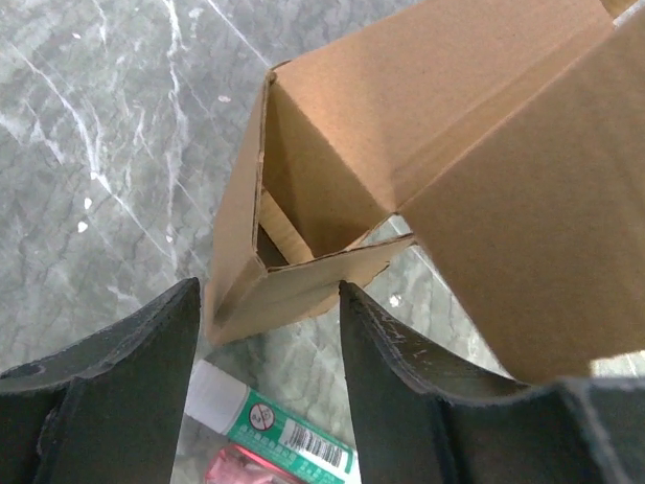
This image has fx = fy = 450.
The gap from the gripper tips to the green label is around 5.6 cm.
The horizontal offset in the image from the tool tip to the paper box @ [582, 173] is 5.1 cm to the right.
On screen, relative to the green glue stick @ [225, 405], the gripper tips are higher.
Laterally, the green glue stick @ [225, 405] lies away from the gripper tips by 1.6 cm to the left.
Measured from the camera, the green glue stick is 16.3 cm away.
